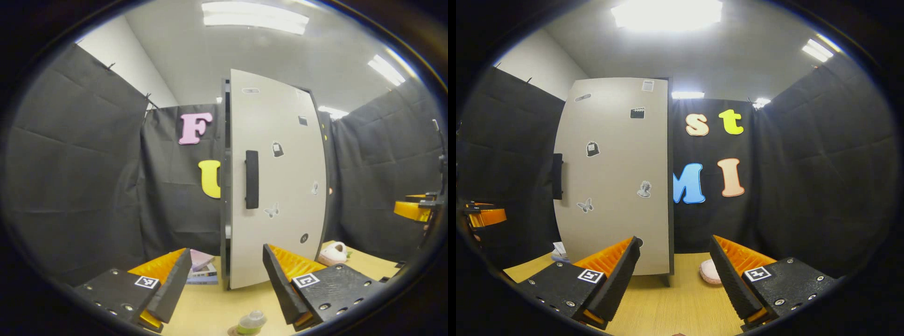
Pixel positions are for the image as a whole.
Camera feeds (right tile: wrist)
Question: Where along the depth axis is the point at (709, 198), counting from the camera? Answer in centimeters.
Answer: 97.0 centimeters from the camera.

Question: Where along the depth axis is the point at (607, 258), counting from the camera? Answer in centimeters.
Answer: 9.2 centimeters from the camera.

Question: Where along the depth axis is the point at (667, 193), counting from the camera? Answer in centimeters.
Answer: 39.8 centimeters from the camera.

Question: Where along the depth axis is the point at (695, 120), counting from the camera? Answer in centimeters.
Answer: 115.5 centimeters from the camera.

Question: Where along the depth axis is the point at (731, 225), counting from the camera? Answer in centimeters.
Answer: 91.6 centimeters from the camera.

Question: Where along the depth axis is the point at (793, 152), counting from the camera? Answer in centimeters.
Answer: 73.7 centimeters from the camera.

